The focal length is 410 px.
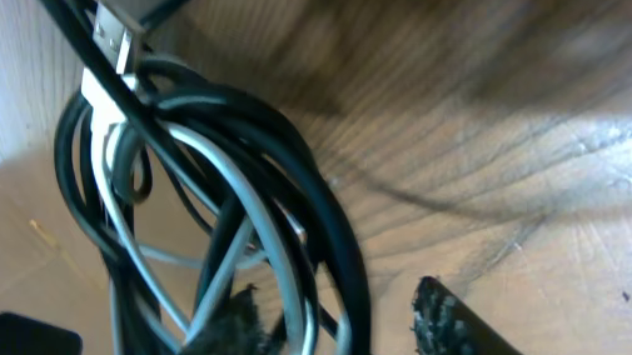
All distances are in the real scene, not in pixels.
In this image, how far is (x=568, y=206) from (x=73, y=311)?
0.91m

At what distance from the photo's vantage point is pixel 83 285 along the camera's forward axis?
2.704 ft

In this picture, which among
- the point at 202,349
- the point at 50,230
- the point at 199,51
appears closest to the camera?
the point at 202,349

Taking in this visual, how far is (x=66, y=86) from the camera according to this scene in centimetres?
28.9

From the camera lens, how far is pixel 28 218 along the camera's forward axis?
2.704 feet

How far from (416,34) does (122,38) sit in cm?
8.3

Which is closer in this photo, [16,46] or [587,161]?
[587,161]

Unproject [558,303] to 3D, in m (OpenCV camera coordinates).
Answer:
(0.083, 0.043, 0.136)

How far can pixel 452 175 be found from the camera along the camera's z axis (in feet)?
0.43

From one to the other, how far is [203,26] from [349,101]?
0.07 meters

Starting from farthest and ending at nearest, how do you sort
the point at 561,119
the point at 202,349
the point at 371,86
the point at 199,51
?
the point at 199,51
the point at 371,86
the point at 561,119
the point at 202,349

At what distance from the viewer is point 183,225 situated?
0.29 meters

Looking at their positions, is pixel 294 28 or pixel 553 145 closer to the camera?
pixel 553 145

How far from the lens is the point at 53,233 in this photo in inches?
30.29

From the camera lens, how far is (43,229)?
0.81m

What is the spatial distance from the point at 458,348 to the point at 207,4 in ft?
0.47

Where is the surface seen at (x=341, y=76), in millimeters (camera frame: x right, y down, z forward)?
(8, -34, 135)

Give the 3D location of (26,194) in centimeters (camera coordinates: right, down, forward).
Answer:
(-48.4, 2.8, 68.3)

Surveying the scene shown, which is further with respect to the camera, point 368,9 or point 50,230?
point 50,230

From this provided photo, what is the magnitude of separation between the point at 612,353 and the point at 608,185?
70 millimetres

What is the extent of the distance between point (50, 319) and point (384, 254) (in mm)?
839

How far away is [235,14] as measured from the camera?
147 mm

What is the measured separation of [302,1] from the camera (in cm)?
12.7
